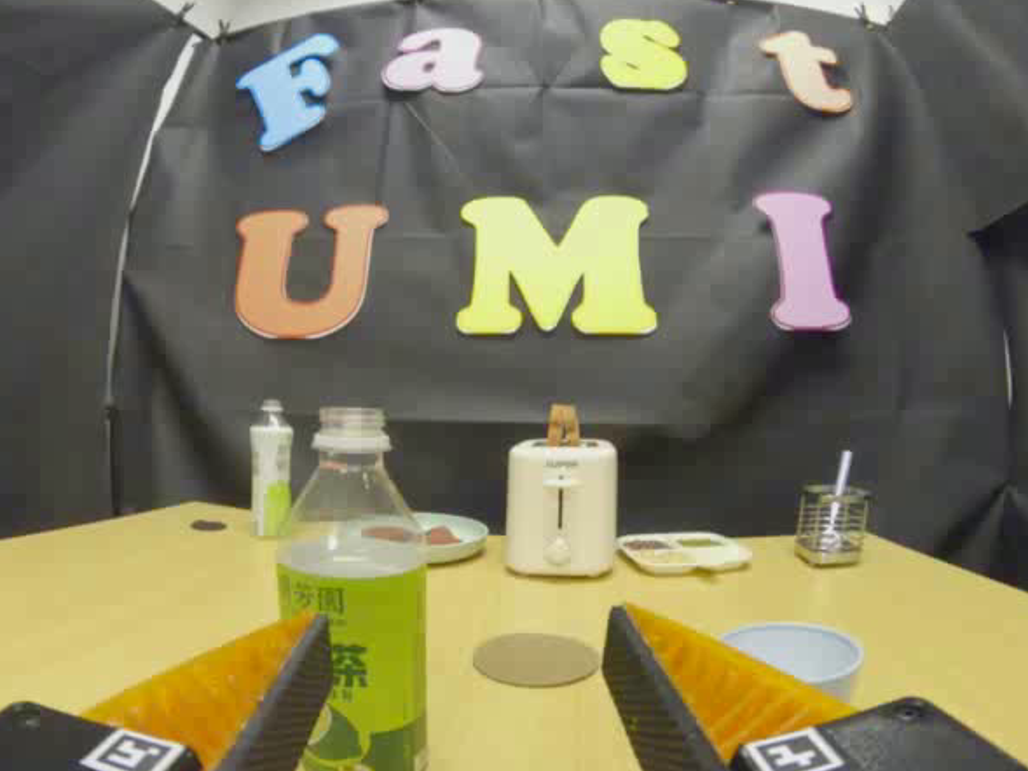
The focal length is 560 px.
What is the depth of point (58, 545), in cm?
51.6
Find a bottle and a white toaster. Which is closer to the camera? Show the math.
Bottle: at (355, 559), depth ≈ 17.5 cm
White toaster: at (555, 475), depth ≈ 58.5 cm
Compare the depths: 17.5 < 58.5
Closer to the camera: bottle
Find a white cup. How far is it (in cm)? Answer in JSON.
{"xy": [819, 655], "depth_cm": 18.2}
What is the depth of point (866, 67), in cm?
82.4
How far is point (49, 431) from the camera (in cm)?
79.4
